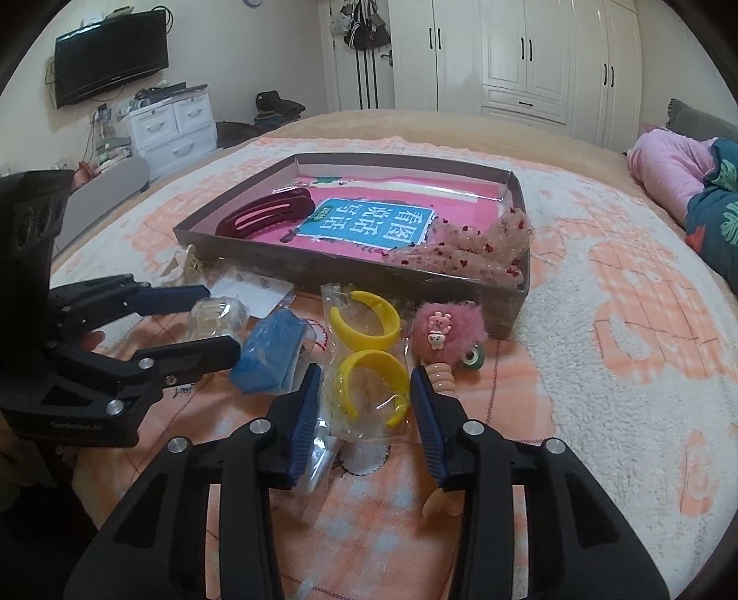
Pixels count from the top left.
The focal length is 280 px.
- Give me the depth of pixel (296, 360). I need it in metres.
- About 0.130 metres.
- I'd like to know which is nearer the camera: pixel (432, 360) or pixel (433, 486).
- Pixel (433, 486).
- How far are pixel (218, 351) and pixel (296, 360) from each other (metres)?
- About 0.038 metres.
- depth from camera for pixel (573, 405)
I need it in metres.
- About 0.112 metres.
